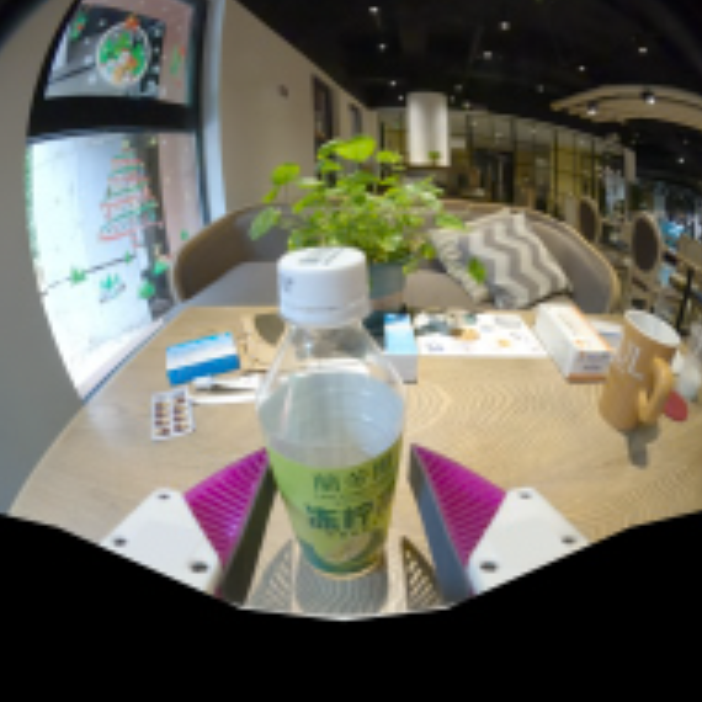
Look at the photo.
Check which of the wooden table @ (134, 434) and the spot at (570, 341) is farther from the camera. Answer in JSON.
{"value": "spot at (570, 341)"}
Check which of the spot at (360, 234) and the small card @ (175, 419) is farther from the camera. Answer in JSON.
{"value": "spot at (360, 234)"}
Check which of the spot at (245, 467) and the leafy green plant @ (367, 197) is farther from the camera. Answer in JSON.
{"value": "leafy green plant @ (367, 197)"}
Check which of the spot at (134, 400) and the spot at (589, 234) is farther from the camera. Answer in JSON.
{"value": "spot at (589, 234)"}
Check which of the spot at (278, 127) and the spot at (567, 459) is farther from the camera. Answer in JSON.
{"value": "spot at (278, 127)"}
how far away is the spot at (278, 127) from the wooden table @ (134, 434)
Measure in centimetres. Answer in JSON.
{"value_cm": 259.7}
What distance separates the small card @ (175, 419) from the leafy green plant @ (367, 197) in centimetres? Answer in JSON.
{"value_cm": 38.4}
